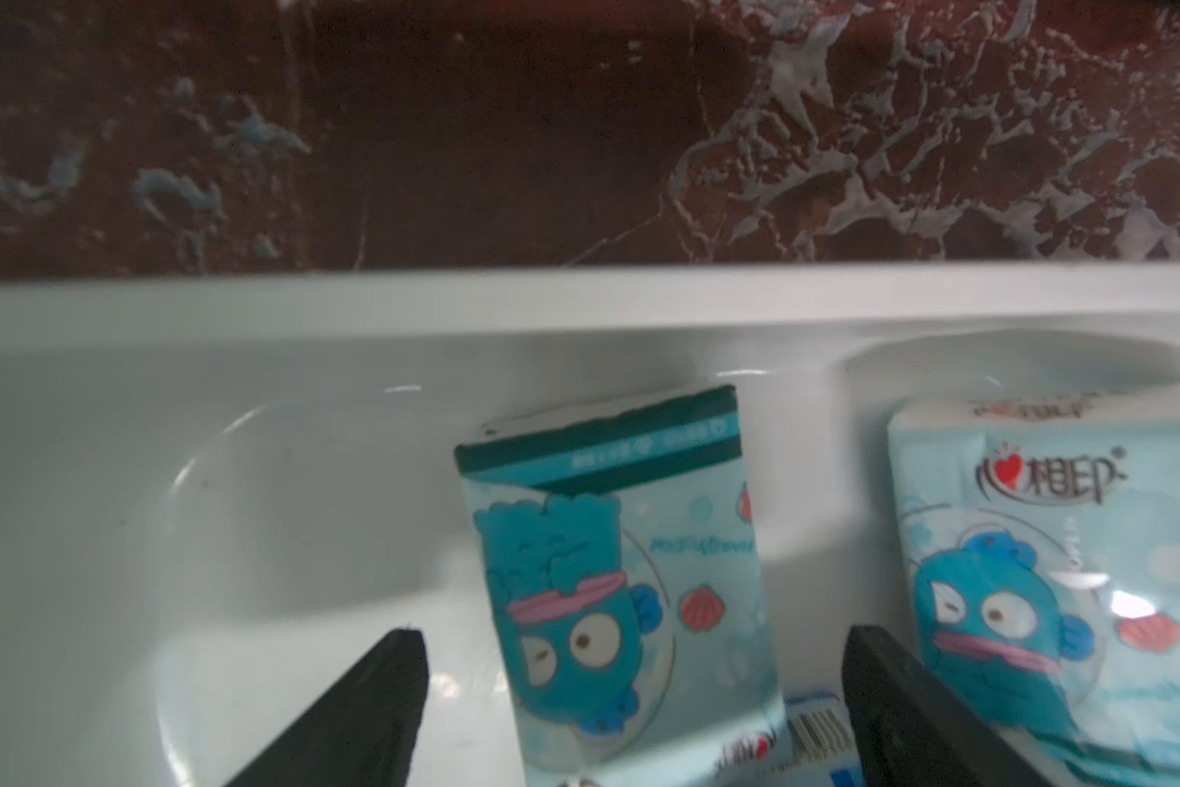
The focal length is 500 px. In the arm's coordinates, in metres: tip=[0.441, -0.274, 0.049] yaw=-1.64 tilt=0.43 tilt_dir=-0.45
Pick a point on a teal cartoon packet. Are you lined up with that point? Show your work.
Teal cartoon packet: at (607, 503)
Where the gripper would land: (634, 648)
Error right in the image ≈ -0.006 m
Error up in the image ≈ 0.028 m
Image right, in the arm's axes = (cos(yaw), sin(yaw)) = (cos(-1.64), sin(-1.64)) = (-0.069, -0.998)
Image up, in the arm's axes = (-sin(yaw), cos(yaw)) = (0.998, -0.069)
Move = error right × image right + error up × image up = -0.006 × (-0.069, -0.998) + 0.028 × (0.998, -0.069) = (0.028, 0.004) m
Target = tip + move = (0.441, -0.274) + (0.028, 0.004) = (0.469, -0.270) m
Length of the move = √(0.028² + 0.004²) = 0.028 m
Lined up (within 0.02 m)? 0.028 ≥ 0.02, so no
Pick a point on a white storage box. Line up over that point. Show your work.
White storage box: at (192, 503)
Where the gripper would land: (634, 648)
Error right in the image ≈ -0.090 m
Error up in the image ≈ 0.024 m
Image right, in the arm's axes = (cos(yaw), sin(yaw)) = (cos(-1.64), sin(-1.64)) = (-0.069, -0.998)
Image up, in the arm's axes = (-sin(yaw), cos(yaw)) = (0.998, -0.069)
Move = error right × image right + error up × image up = -0.090 × (-0.069, -0.998) + 0.024 × (0.998, -0.069) = (0.030, 0.088) m
Target = tip + move = (0.441, -0.274) + (0.030, 0.088) = (0.471, -0.186) m
Length of the move = √(0.030² + 0.088²) = 0.093 m
Lined up before the move (within 0.02 m)? 0.093 ≥ 0.02, so no
